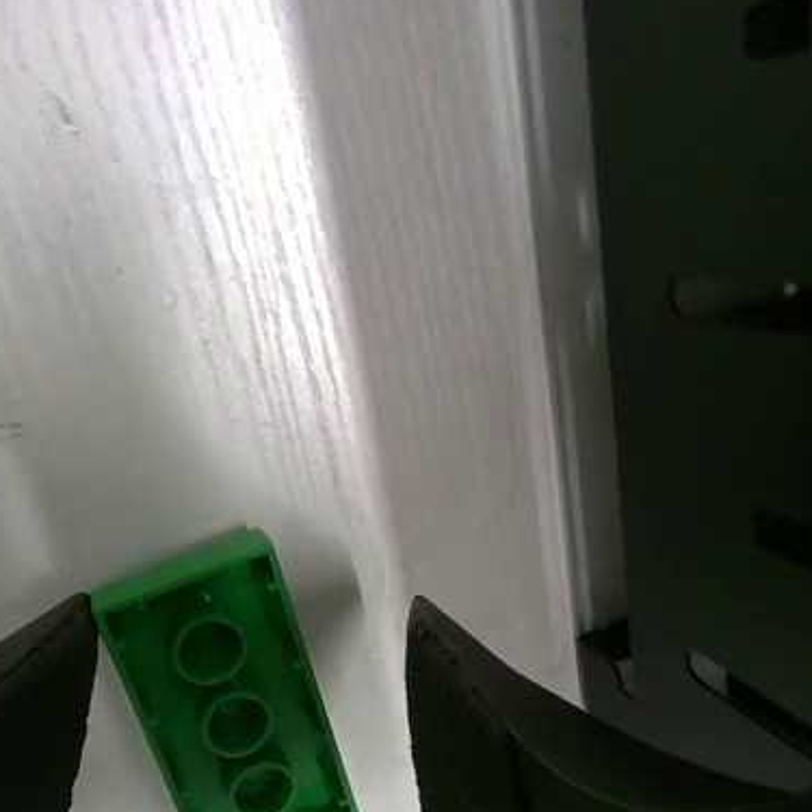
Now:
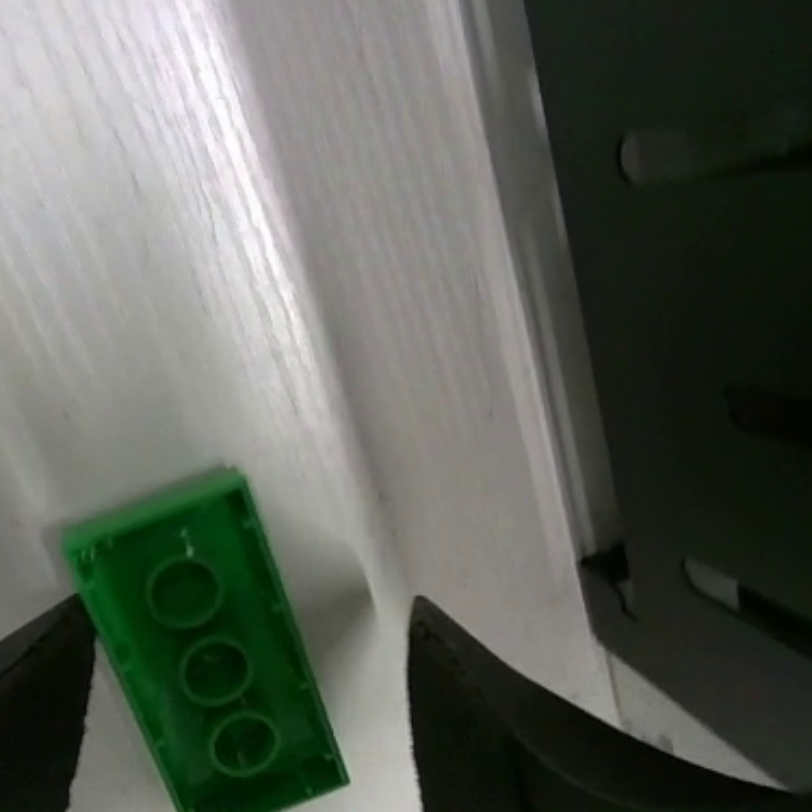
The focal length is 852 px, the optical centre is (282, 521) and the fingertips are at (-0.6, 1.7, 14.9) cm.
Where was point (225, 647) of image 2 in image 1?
[247, 701]
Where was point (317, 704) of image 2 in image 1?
[333, 754]
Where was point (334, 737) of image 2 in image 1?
[349, 783]
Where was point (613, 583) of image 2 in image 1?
[612, 661]
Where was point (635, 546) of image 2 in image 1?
[640, 631]
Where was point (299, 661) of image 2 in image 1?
[318, 714]
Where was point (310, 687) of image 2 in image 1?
[327, 737]
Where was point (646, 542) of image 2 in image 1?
[652, 629]
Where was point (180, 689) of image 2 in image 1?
[203, 742]
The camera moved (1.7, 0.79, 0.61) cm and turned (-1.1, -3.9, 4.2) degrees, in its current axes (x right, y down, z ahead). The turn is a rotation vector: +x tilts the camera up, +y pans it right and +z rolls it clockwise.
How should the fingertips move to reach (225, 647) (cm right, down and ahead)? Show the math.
Same point in image 1: (247, 701)
Lens distortion: small
With the camera's turn undone = (247, 701) rotated by (1.1, 3.9, -4.2) degrees = (318, 684)
Shift in x = 318 - 225 = 93 px
Pixels from centre = 318 - 282 = 36 px
Depth = (focal length * move right - pixels from centre * move ahead) / shift = (852 * 1.7 - 36 * 0.61) / 93 = (1448.4 - 21.96) / 93 = 1426.44 / 93 = 15.3 cm
Right of the camera = (x - centre x) * depth / focal length = (225 - 282) * 15.3 / 852 = -1.0 cm
Down from the camera = (y - centre y) * depth / focal length = (647 - 521) * 15.3 / 852 = 2.3 cm
Offset = (right, down, depth) - fingertips = (-1.0, 2.3, 15.3) - (-0.6, 1.7, 14.9) = (-0.4, 0.6, 0.4) cm
Between the fingers? yes
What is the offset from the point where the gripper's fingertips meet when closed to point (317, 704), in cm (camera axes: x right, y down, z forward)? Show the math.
Same point in image 1: (333, 754)
Lens distortion: small
With the camera's turn undone = (333, 754) rotated by (1.1, 3.9, -4.2) degrees = (407, 732)
Shift in x = 407 - 317 = 90 px
Pixels from centre = 407 - 282 = 125 px
Depth = (focal length * move right - pixels from centre * move ahead) / shift = (852 * 1.7 - 125 * 0.61) / 90 = (1448.4 - 76.25) / 90 = 1372.15 / 90 = 15.2 cm
Right of the camera = (x - centre x) * depth / focal length = (317 - 282) * 15.2 / 852 = 0.6 cm
Down from the camera = (y - centre y) * depth / focal length = (704 - 521) * 15.2 / 852 = 3.3 cm
Offset = (right, down, depth) - fingertips = (0.6, 3.3, 15.2) - (-0.6, 1.7, 14.9) = (1.2, 1.6, 0.3) cm
Between the fingers? maybe
